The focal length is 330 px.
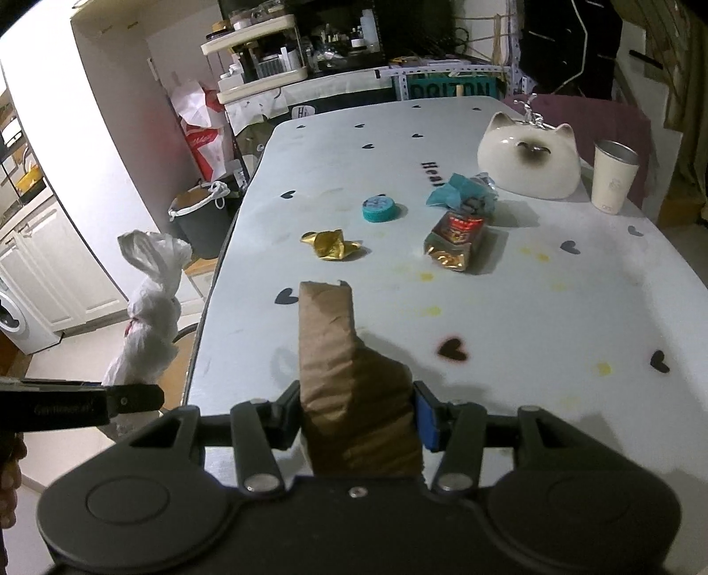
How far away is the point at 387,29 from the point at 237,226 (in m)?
1.077

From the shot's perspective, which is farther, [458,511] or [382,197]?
[382,197]

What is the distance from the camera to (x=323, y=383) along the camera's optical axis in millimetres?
114

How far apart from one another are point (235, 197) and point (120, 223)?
526 mm

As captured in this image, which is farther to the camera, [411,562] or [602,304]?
[602,304]

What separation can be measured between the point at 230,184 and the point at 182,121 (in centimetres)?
37.2

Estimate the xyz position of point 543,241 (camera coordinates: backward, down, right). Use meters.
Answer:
(-0.380, -0.086, 0.238)

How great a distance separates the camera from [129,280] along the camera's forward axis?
1303mm

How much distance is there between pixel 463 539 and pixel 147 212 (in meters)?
1.400

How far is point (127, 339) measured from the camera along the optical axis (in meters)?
0.181

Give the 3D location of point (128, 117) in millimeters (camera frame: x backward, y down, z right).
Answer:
(-888, -742, -910)

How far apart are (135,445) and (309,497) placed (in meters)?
0.048

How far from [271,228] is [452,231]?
272 mm

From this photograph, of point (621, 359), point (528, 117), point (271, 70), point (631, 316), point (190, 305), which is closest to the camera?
point (621, 359)

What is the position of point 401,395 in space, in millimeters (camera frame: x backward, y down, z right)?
(-119, 33, 15)

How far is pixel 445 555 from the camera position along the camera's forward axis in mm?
38

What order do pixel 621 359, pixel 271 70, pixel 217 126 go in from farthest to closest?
pixel 217 126 > pixel 271 70 > pixel 621 359

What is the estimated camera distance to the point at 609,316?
289 mm

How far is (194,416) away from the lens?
0.082 meters

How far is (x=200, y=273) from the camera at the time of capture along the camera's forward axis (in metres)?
1.332

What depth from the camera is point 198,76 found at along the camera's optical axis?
109.8 cm

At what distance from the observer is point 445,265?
14.51 inches

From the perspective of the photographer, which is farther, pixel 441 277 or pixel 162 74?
pixel 162 74
